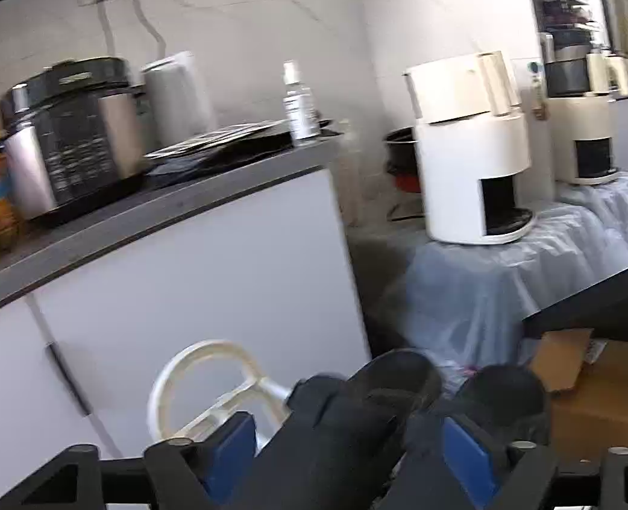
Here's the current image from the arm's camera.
The range from the camera to pixel (85, 371) is 55.3 centimetres.
In the real scene, pixel (279, 193) and pixel (85, 371) are separated by 38.6 centimetres, point to point.
From the look of it, pixel (279, 193) is 68.0 centimetres from the camera.
Relative to the camera, pixel (509, 299) sits at a depth of 73.3 centimetres.
Pixel (41, 351) is at a depth of 51.5 centimetres.
The camera sees pixel (376, 271) at a depth of 97.9 centimetres.
The direct distance between pixel (41, 351) and pixel (509, 299) works out to 74.7 centimetres.
Of the two, pixel (281, 171) and pixel (527, 214), the farther is pixel (527, 214).
